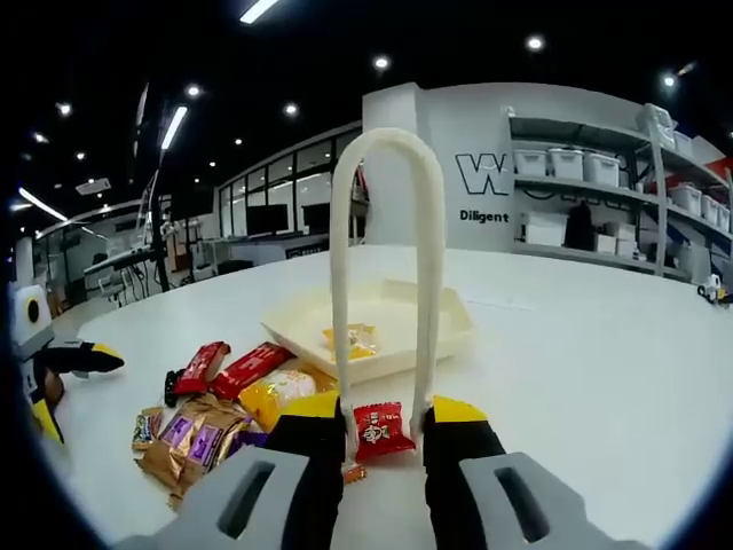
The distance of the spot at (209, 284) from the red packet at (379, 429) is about 59.7 centimetres.
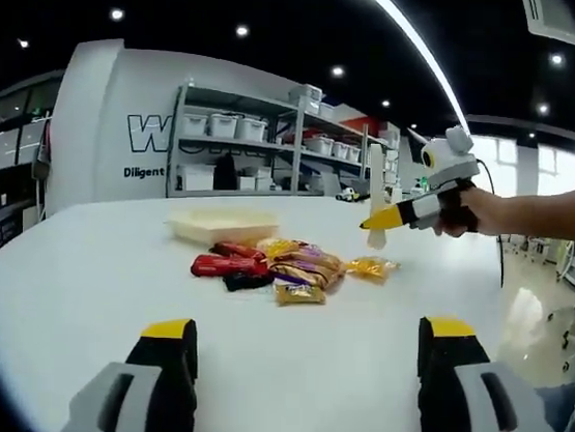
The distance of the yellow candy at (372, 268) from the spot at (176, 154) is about 209.9 centimetres.
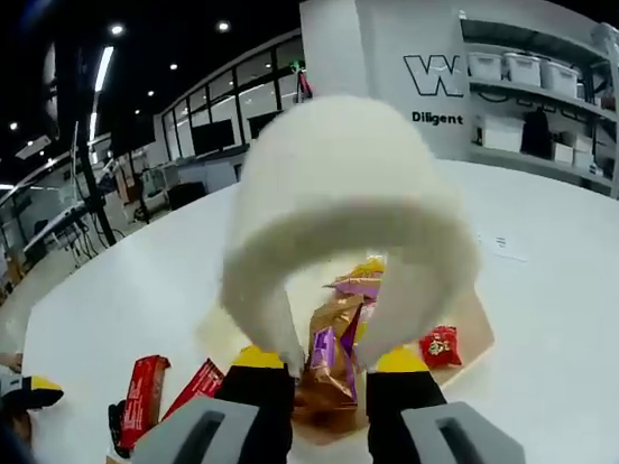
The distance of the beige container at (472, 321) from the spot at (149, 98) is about 581.0 centimetres.
